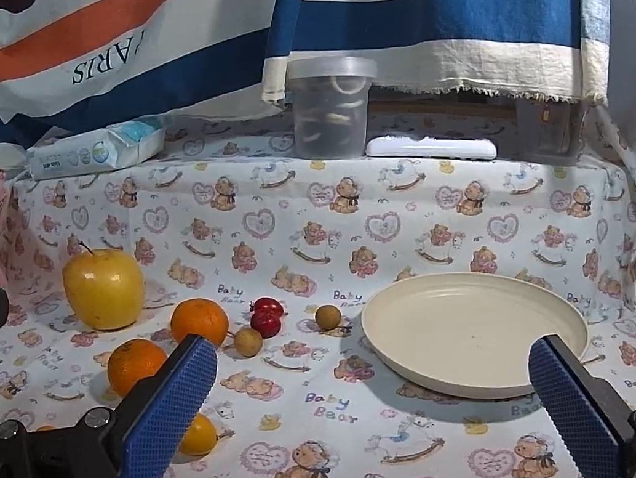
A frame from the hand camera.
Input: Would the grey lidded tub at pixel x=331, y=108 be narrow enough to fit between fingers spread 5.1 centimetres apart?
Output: nope
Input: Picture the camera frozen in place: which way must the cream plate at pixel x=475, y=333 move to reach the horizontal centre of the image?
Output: left
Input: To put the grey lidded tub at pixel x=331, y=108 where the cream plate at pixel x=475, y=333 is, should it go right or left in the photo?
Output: right
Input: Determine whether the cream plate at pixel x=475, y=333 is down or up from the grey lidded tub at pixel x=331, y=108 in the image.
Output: down
